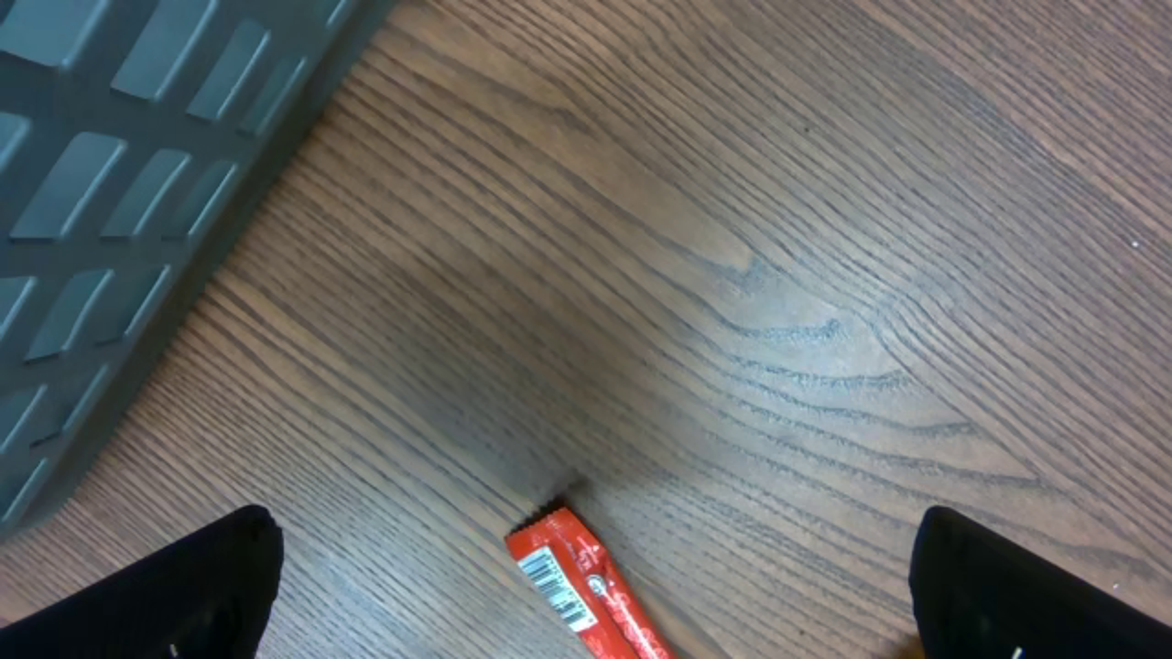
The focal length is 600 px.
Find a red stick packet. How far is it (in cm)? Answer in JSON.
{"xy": [559, 551], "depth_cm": 21.7}
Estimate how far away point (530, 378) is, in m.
0.22
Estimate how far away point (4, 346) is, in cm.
14.1
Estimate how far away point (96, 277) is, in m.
0.16
